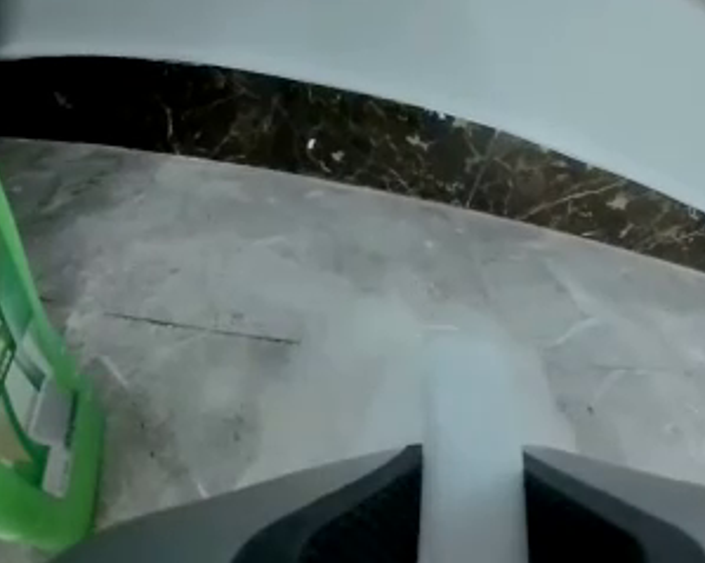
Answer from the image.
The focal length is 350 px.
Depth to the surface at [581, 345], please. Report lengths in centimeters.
Close to 24.9cm.
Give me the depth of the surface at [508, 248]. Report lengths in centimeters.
I'd estimate 33.7cm.
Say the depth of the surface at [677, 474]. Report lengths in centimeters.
It's roughly 16.4cm from the lens.
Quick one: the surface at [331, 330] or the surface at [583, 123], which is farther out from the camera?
The surface at [583, 123] is the farther one.
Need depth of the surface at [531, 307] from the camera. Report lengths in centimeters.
I'd say 27.6cm.
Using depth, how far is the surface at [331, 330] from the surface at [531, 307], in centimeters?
Just about 17.1cm.
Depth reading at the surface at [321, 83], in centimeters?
The surface at [321, 83] sits about 30.7cm away.
